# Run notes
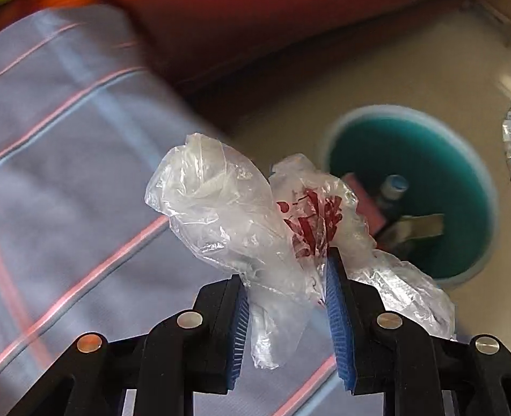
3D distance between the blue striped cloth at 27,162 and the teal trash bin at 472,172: 490 millimeters.
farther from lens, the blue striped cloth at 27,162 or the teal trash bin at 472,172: The teal trash bin.
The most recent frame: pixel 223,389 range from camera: 70 millimeters.
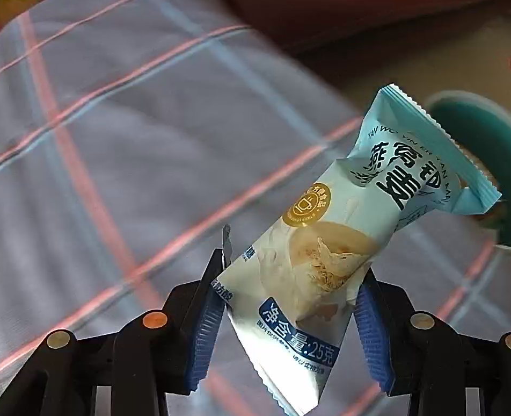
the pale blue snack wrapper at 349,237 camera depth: 89 millimeters.
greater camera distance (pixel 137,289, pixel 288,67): Pixel 288,67.
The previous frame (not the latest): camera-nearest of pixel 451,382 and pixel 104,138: Pixel 451,382.
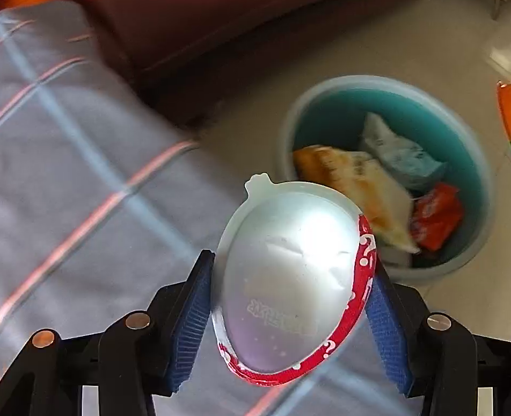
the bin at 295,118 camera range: 300 millimeters.
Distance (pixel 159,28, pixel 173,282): 414 millimeters.
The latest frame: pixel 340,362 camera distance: 161 millimeters.
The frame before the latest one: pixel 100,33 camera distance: 297 millimeters.
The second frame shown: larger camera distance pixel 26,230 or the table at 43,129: The table at 43,129.
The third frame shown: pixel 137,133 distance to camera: 219 millimeters.
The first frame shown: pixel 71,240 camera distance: 215 millimeters.
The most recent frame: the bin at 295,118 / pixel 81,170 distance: 194 millimeters.
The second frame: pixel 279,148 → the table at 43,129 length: 208 millimeters.
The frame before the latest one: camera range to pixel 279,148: 236 millimeters.
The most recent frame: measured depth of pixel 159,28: 433 millimeters.
